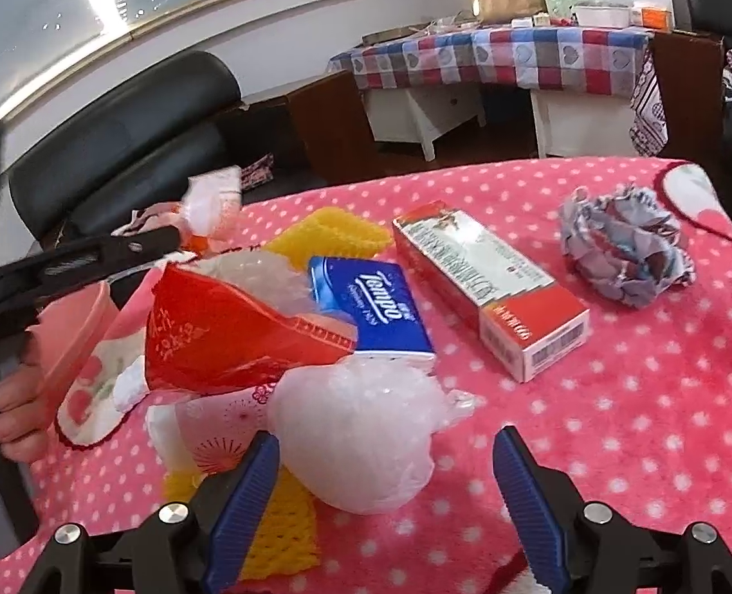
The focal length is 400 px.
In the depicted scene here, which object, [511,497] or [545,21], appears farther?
[545,21]

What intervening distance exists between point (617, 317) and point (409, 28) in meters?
1.756

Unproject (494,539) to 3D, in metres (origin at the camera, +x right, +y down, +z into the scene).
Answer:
(0.047, 0.089, 0.122)

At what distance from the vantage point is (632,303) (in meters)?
0.171

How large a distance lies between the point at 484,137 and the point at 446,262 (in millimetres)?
1689

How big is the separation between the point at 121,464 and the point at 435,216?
264 millimetres

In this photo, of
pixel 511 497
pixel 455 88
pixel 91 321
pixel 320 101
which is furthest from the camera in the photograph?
pixel 455 88

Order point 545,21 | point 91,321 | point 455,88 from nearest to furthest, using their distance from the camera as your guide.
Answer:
point 91,321, point 545,21, point 455,88

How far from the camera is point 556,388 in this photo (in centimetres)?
16.1

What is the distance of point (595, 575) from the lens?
4.7cm

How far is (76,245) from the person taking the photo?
0.150m

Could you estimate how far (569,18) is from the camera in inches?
37.84

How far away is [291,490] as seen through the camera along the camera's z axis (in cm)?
14.9

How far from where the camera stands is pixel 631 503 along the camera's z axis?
0.109 meters

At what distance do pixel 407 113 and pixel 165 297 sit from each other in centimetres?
161.4

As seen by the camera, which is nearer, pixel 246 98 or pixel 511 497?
pixel 511 497

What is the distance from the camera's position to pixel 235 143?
108.4 cm

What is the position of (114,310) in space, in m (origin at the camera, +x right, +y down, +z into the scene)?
(-0.265, 0.009, 0.356)

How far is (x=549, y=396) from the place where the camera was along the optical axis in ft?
0.523

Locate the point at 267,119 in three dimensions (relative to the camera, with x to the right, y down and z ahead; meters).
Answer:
(-0.234, -0.423, 0.854)

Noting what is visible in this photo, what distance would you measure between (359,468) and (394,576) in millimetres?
51

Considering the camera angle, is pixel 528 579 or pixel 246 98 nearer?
pixel 528 579

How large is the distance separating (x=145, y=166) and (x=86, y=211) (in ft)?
0.728
